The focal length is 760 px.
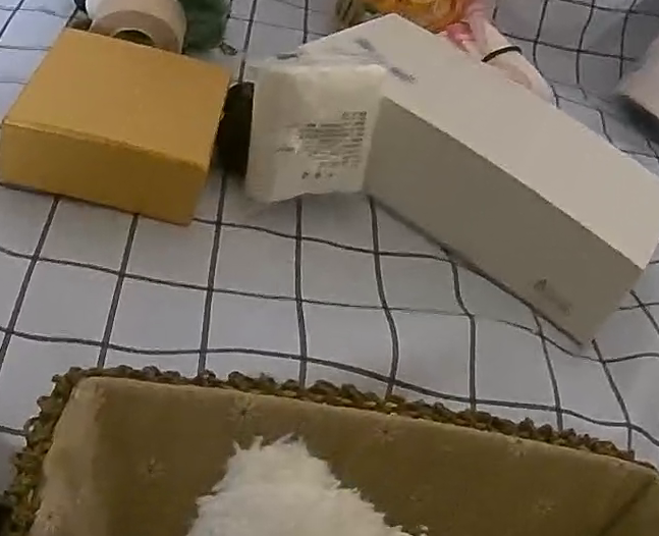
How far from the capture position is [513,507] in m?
0.252

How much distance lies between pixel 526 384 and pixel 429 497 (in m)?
0.068

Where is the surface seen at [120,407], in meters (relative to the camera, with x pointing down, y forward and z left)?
(0.038, 0.206, 0.059)

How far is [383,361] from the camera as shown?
0.885 ft

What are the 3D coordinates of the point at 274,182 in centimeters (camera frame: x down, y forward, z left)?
(-3.5, 30.9, 2.2)

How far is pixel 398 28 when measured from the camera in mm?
382

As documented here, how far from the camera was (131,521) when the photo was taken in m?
0.217

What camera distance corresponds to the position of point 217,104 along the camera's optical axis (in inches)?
12.67

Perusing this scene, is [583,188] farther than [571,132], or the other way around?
[571,132]

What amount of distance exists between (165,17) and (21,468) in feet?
0.827

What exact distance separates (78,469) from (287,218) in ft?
0.547

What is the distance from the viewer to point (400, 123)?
325mm

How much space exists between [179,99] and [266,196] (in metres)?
0.056

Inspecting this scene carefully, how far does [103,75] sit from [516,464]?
0.744ft

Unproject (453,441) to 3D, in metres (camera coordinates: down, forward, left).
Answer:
(0.055, 0.237, -0.040)

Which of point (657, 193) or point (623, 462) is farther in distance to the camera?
point (657, 193)

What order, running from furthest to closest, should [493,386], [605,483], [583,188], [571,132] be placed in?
[571,132] → [583,188] → [493,386] → [605,483]

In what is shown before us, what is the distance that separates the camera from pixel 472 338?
0.293 m

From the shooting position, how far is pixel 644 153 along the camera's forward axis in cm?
47.8

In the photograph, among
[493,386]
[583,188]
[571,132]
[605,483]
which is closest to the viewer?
[605,483]

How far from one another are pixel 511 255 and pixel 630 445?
0.311 feet

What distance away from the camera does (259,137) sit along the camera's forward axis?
0.304 meters

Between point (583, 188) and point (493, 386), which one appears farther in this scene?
point (583, 188)
